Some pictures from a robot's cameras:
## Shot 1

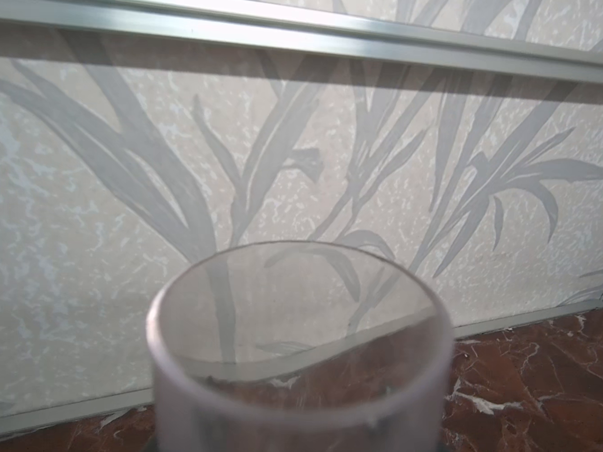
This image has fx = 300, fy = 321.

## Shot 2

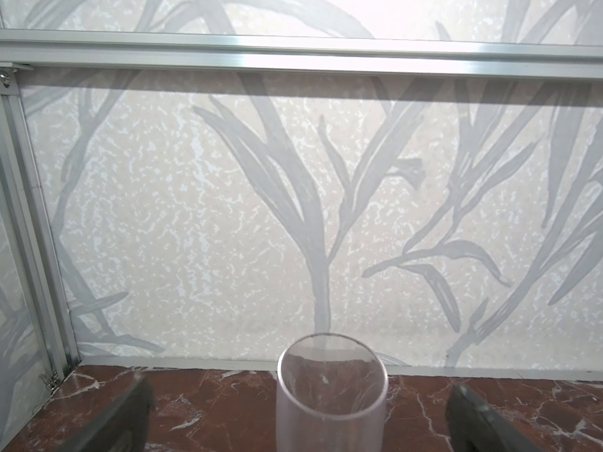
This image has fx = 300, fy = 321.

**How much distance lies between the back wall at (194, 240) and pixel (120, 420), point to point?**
approx 35.9 cm

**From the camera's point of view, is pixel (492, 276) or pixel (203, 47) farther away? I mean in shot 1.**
Pixel (492, 276) is further away.

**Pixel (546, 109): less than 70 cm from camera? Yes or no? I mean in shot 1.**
yes

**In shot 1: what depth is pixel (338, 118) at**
Looks like 34.1 cm.

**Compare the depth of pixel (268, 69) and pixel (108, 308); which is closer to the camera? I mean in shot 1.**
The closer one is pixel (268, 69).

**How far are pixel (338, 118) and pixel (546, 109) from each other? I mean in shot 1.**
Somewhere around 31.3 cm.

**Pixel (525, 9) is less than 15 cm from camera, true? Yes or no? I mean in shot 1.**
no

